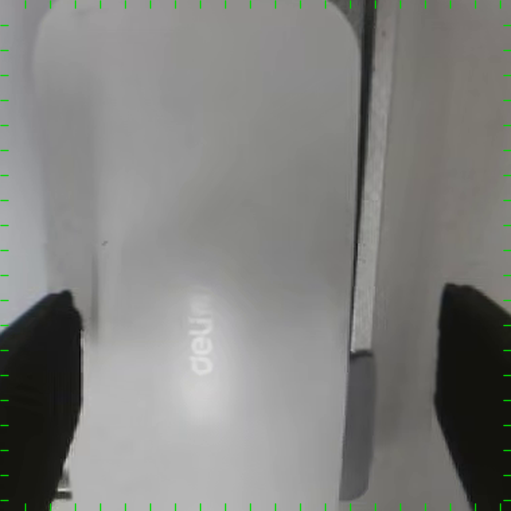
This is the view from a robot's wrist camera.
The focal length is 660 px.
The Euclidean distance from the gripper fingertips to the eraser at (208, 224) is 0.027 metres.
